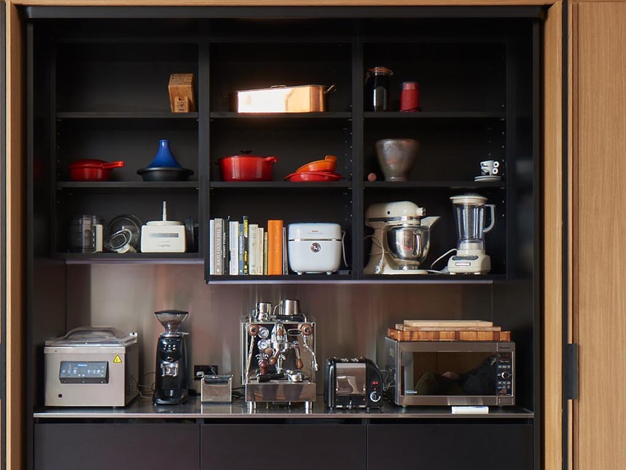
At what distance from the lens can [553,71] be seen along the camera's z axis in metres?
2.96

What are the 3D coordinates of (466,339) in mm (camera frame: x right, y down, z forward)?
(574, 401, 3017)

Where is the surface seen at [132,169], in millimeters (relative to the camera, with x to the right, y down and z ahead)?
(-795, -290, 3320)

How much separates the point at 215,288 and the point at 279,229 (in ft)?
1.65

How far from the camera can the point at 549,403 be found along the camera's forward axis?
294 centimetres

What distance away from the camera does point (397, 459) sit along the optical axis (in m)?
2.91

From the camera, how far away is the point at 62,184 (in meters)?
2.98

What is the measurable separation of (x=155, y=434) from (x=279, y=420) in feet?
1.54

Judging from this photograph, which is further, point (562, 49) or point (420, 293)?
point (420, 293)

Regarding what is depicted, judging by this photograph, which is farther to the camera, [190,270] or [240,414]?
[190,270]

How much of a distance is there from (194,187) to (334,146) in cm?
68

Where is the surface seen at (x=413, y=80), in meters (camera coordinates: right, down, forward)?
(0.42, -0.65, 3.37)

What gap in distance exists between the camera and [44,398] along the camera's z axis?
2.83 m

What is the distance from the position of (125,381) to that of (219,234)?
68 centimetres

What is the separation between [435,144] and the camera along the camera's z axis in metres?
3.45

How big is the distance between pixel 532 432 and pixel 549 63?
1362 millimetres

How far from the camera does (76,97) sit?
328 cm

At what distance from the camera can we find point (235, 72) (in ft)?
11.1

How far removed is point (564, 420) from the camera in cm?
289

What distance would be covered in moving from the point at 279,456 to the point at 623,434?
1230mm
